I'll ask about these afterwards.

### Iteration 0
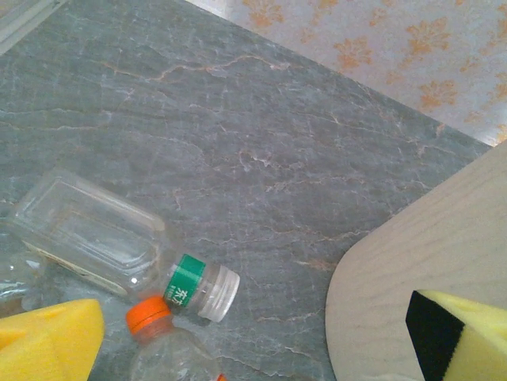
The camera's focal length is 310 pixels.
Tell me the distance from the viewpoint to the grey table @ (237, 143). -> Its depth is about 355 millimeters.
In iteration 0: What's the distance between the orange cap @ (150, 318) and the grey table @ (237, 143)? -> That's roughly 205 millimeters.

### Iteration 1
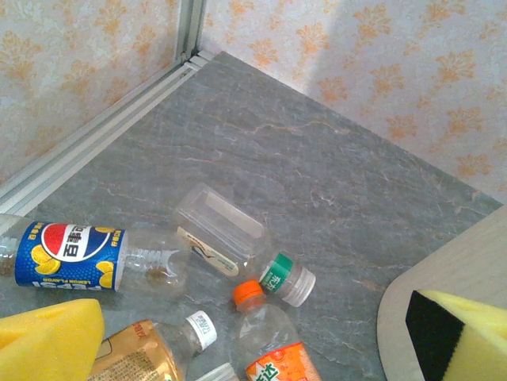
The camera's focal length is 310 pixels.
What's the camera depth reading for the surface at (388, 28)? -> That's 468 millimeters.
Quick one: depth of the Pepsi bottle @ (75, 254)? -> Roughly 259 millimeters from the viewpoint.
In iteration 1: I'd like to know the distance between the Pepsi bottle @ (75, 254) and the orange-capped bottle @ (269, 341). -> Approximately 183 millimeters.
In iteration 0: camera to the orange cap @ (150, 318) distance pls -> Roughly 219 millimeters.

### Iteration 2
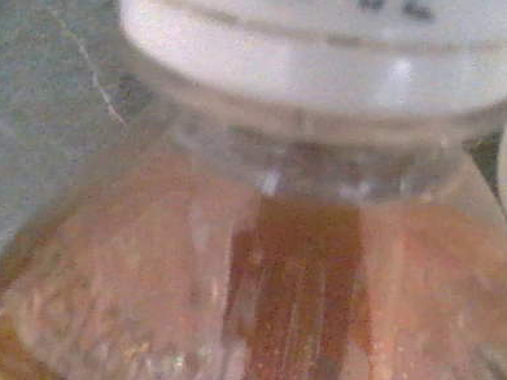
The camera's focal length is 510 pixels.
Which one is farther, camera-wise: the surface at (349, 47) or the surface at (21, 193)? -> The more distant is the surface at (21, 193).
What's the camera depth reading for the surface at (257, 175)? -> Maybe 76 millimeters.

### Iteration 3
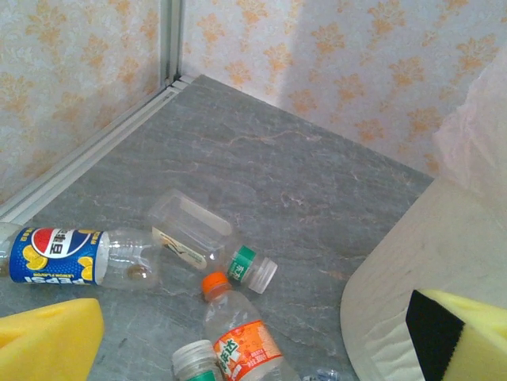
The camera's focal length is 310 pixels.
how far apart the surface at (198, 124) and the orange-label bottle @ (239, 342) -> Close to 384 millimeters.
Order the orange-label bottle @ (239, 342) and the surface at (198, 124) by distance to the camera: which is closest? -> The orange-label bottle @ (239, 342), by the look of it.
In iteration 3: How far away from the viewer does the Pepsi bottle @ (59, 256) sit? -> Estimated at 304 millimeters.
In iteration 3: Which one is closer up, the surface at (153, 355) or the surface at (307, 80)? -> The surface at (153, 355) is the nearer one.
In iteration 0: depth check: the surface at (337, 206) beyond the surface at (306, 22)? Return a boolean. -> false
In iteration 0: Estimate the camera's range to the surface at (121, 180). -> Maybe 294 millimeters.
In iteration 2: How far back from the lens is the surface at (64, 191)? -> Roughly 100 millimeters.
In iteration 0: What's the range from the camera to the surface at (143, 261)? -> Approximately 219 millimeters.
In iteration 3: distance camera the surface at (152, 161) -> Its depth is about 482 millimeters.
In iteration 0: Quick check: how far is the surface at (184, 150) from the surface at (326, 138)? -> ~185 millimeters
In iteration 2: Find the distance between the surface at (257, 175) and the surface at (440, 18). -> It comes to 32 millimeters.
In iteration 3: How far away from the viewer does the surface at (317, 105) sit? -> The camera is 613 millimeters from the surface at (317, 105).
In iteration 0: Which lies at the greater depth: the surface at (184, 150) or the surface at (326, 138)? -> The surface at (326, 138), I'd say.
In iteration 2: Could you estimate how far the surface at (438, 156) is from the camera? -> Somewhere near 75 millimeters.
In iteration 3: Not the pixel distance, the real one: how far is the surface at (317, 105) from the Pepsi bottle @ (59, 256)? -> About 501 millimeters apart.
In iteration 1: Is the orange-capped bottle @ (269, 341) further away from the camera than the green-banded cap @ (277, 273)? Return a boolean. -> false
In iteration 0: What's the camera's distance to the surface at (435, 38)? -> About 403 millimeters.
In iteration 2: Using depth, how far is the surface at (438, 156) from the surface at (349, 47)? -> Roughly 23 millimeters in a straight line.
